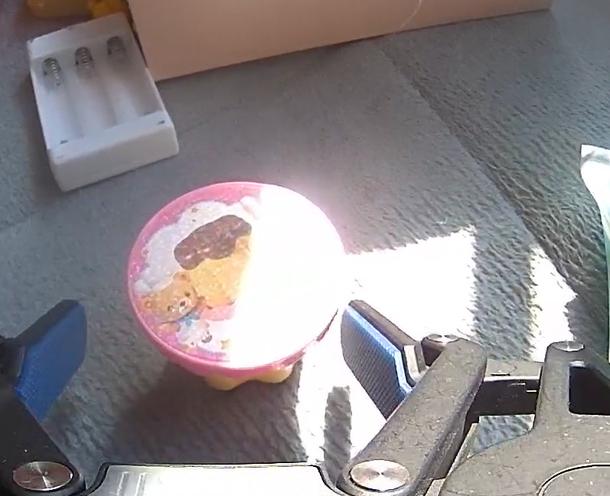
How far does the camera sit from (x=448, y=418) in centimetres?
7.8

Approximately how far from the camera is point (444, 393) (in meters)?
0.084

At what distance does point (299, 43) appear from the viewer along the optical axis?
0.748 ft

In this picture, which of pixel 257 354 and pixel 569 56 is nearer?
pixel 257 354

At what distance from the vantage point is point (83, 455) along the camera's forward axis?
6.09 inches

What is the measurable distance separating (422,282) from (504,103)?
8.8 cm

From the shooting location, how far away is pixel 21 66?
0.756ft

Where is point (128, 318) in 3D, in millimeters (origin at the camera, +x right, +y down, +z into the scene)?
(-56, 23, 177)

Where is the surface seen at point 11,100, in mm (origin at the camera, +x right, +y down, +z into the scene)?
(-127, -62, 219)

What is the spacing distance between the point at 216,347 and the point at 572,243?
138 mm

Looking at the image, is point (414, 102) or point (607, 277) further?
point (414, 102)

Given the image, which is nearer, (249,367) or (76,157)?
(249,367)

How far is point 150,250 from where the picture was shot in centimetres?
13.4

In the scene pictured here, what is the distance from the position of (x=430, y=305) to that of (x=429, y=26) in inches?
5.11

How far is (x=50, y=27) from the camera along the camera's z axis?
0.244 m

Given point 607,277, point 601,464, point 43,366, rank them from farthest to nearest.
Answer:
point 607,277
point 43,366
point 601,464

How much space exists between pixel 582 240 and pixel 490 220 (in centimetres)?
3.7

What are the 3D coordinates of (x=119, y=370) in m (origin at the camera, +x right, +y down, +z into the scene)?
(-0.056, 0.039, 0.169)

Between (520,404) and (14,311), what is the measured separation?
0.517 feet

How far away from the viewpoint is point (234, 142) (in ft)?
0.697

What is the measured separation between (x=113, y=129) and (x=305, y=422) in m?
0.122

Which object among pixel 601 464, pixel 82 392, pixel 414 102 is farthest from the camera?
pixel 414 102

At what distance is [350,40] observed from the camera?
9.33 inches
